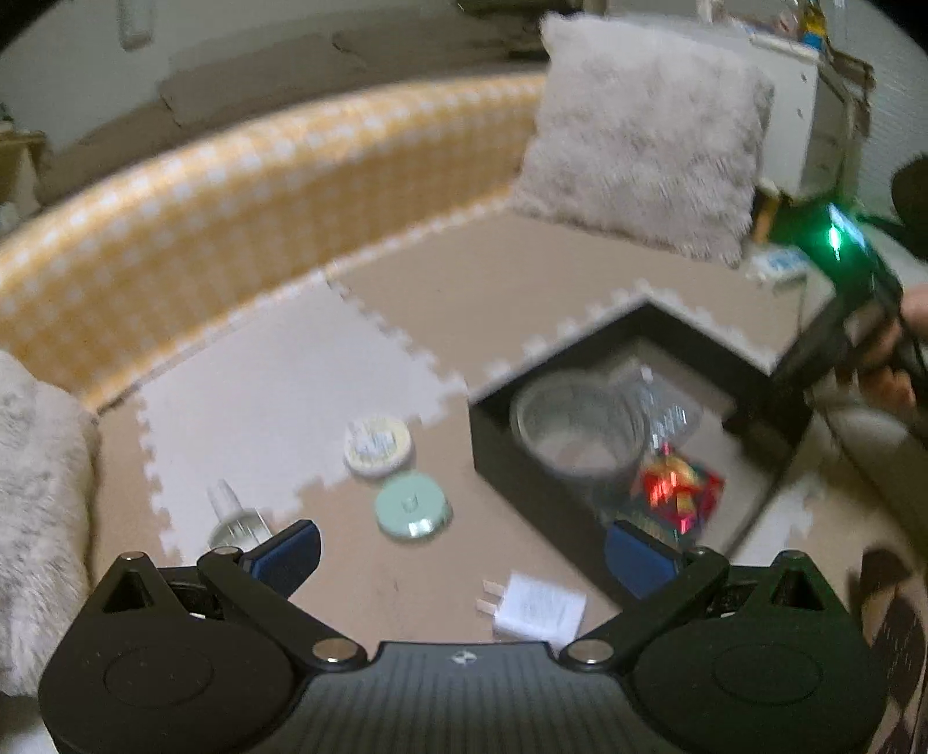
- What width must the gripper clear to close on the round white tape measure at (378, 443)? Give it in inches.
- 2.0 inches
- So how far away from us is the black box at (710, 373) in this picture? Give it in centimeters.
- 30.9 centimeters
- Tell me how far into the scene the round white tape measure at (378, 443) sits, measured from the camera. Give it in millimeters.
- 310 millimeters
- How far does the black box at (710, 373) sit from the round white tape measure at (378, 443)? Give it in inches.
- 10.5 inches
